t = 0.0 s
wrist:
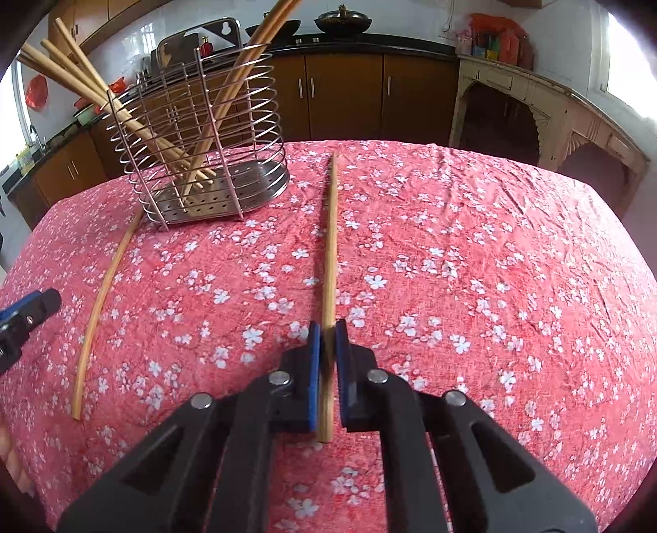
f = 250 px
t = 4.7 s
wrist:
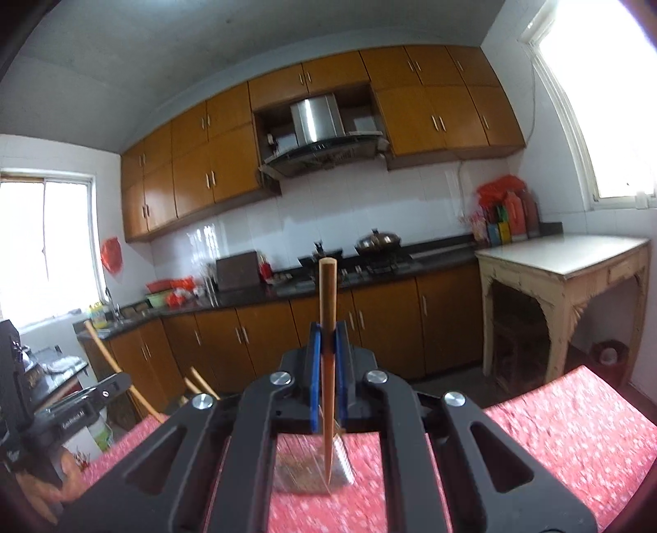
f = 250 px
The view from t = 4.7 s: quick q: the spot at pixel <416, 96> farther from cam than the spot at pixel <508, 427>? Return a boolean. true
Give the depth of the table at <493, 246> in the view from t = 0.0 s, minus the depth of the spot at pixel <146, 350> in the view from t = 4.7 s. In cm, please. -127.3 cm
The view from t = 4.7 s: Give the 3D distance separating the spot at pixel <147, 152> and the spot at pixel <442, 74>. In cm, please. 264.0 cm
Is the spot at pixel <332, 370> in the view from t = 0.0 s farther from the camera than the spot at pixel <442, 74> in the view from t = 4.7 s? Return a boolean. false
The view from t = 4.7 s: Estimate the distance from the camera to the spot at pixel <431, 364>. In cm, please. 143.7 cm
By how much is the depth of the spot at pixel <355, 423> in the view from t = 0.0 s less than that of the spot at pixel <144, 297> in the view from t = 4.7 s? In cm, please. 203.8 cm
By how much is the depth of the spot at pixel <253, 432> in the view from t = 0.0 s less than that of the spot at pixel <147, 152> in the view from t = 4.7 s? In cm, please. 170.9 cm
